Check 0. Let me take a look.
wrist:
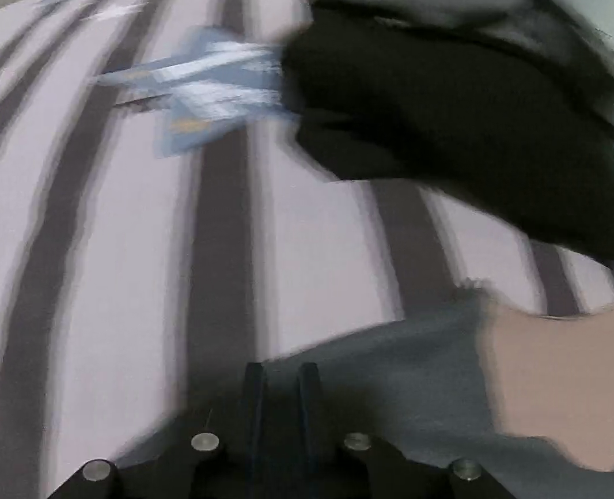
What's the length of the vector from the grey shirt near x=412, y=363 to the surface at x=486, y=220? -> 100 mm
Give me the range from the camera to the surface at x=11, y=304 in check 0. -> 146 mm
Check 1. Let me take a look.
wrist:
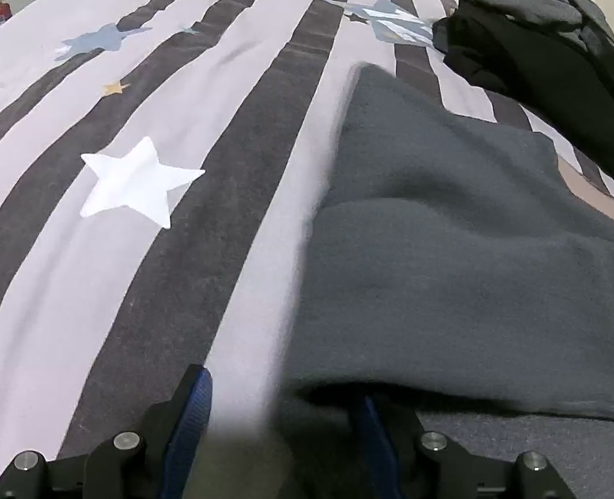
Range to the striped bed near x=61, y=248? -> 134 mm
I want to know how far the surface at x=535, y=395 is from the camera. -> 120 mm
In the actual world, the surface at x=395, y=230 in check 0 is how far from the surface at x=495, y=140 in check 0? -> 86 mm
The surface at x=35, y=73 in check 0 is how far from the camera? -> 293 mm
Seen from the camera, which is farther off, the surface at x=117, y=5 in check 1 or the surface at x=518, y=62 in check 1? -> The surface at x=117, y=5 in check 1
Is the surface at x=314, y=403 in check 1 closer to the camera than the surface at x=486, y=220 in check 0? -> Yep
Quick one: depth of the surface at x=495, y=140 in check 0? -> 182 mm
